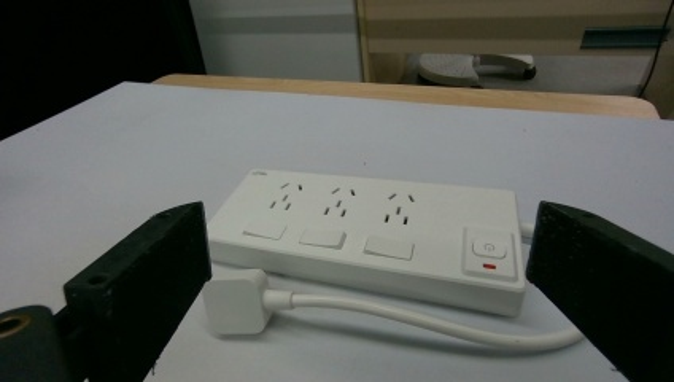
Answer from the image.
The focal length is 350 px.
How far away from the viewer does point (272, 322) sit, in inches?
8.4 in from the camera.

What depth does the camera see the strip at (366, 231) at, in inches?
9.0 in from the camera.

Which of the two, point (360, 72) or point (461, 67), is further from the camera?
Point (461, 67) is farther.

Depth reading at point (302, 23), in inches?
Around 57.4 in.

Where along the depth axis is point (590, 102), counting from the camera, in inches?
Its depth is about 15.9 in.

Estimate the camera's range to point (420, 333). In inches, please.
The depth is 7.7 in.

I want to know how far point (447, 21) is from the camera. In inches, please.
I'd say 51.3 in.

